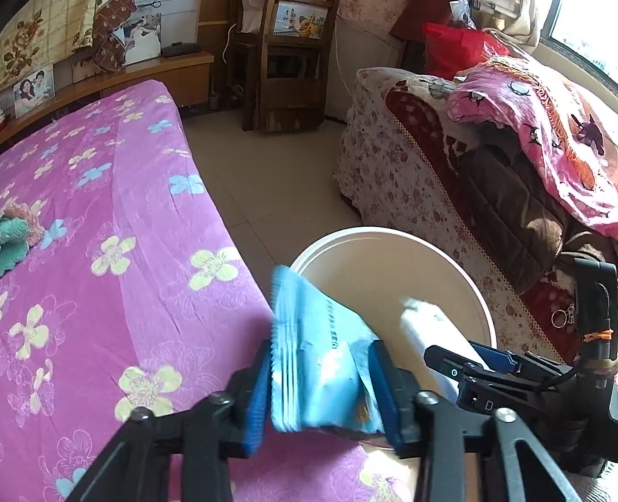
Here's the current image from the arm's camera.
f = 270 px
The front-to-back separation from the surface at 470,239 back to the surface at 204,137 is 26.5 inches.
